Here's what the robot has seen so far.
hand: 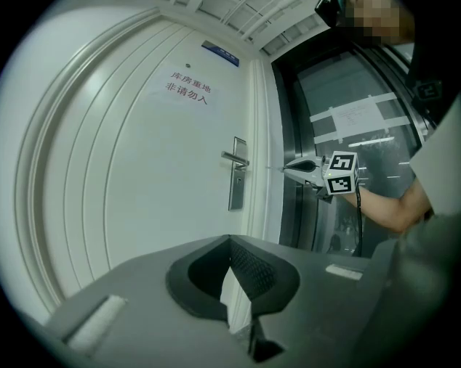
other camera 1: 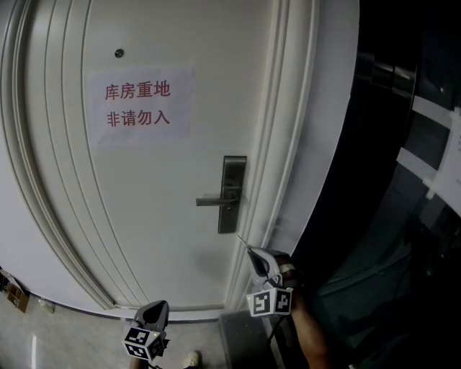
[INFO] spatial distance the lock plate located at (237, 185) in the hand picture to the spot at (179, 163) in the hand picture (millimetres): 247
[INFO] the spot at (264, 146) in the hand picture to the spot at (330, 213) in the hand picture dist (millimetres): 553
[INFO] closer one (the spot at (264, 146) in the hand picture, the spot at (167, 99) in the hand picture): spot at (167, 99) in the hand picture
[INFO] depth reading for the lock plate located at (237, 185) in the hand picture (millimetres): 469
